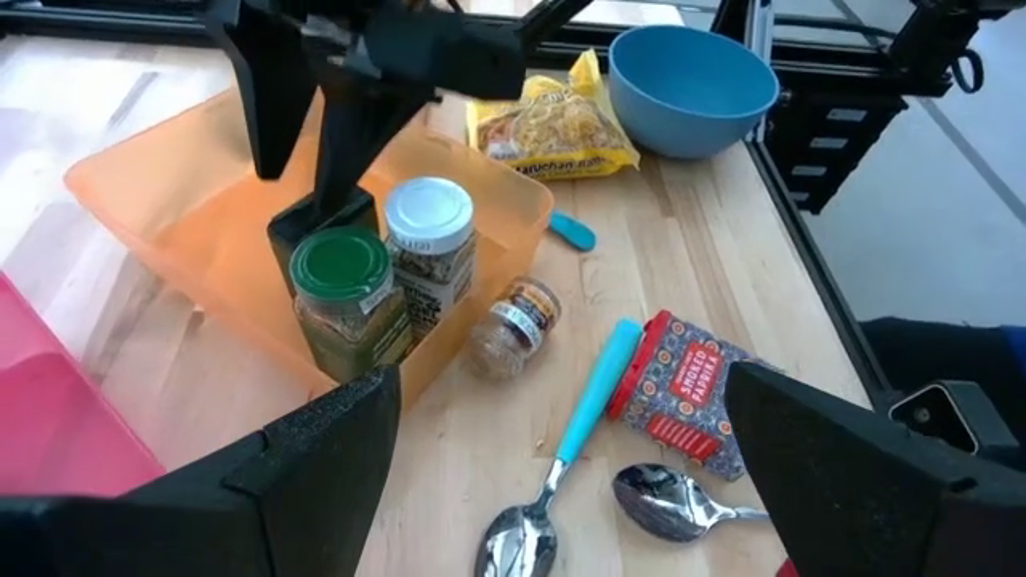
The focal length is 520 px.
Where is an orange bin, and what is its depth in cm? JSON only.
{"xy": [191, 225], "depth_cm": 38.1}
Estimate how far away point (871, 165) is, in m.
1.981
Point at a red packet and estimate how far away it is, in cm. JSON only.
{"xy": [690, 377], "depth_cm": 29.4}
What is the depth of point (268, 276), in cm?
36.0
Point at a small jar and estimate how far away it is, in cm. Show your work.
Pixel: (513, 313)
Edges: (482, 371), (544, 287)
Size in the image = √((544 − 482)² + (371 − 287)²) = 104 px
True size ≈ 6.4 cm
Depth = focal length × true size / size in the image = 520 × 6.4 / 104 = 32.0 cm
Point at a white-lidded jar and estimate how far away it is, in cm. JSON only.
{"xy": [428, 225], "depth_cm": 25.6}
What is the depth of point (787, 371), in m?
0.354
